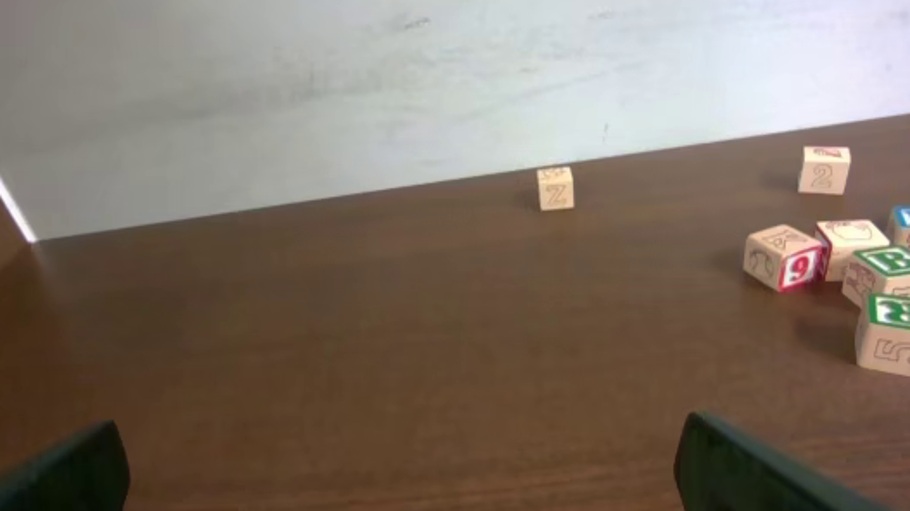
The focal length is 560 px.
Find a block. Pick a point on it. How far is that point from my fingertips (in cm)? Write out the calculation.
Where the fingertips would meet: at (400, 446), depth ≈ 9.5 cm
Block: at (900, 325), depth ≈ 28.1 cm
Forward = object depth - fingertip depth = 28.1 - 9.5 = 18.6 cm
Right of the fingertips ≈ 25.2 cm
Down from the fingertips ≈ 0.6 cm
Distance = √(forward² + right² + down²) = √(18.6² + 25.2² + 0.6²) = 31.3 cm
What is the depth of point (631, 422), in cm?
29.5
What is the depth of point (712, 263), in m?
0.398
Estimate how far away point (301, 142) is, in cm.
62.6
